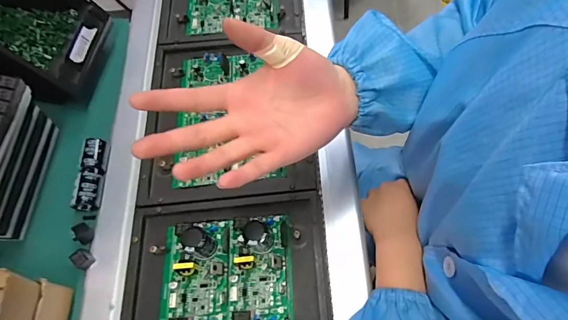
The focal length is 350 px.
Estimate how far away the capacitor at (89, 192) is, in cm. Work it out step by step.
Edges: (93, 172), (84, 213)
Physical size ≈ 5.3 cm
Size in pixels = √((93 − 84)² + (213 − 172)²) = 42 px
Depth = focal length × physical size ÷ size in pixels = 350 × 5.3 ÷ 42 = 44.2 cm
